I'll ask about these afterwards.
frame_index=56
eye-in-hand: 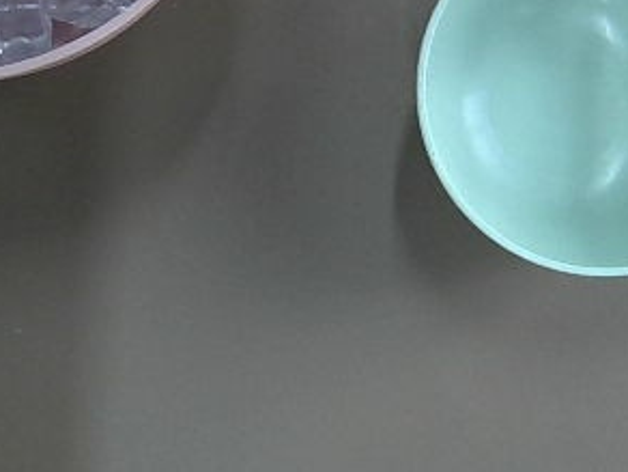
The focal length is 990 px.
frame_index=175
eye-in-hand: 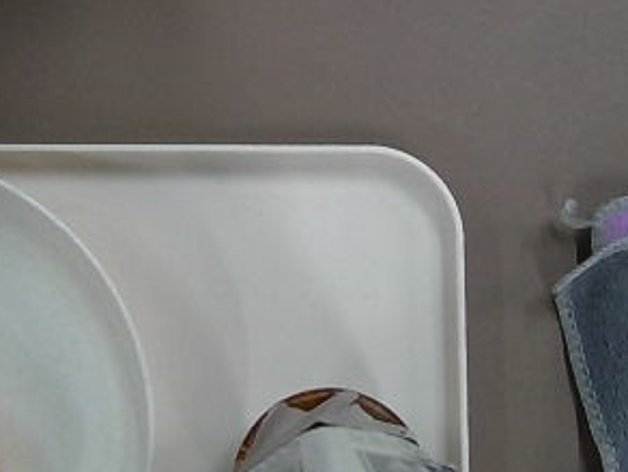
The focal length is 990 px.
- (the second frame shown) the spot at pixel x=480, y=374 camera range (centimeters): 37
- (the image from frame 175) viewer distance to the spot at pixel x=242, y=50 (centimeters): 38
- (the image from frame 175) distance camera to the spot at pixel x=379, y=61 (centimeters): 38
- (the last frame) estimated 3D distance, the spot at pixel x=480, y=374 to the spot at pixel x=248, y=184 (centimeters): 11
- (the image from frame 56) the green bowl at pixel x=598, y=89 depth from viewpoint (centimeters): 41
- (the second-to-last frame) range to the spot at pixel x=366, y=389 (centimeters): 41
